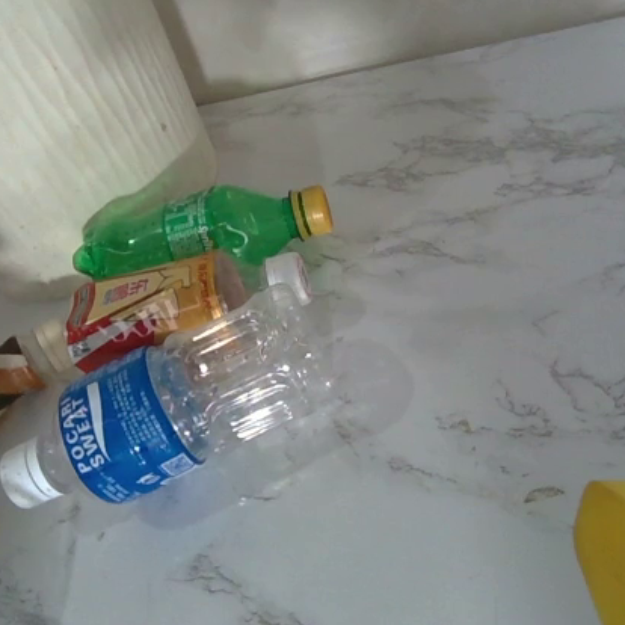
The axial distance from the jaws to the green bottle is 26 centimetres.
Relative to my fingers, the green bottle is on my left.
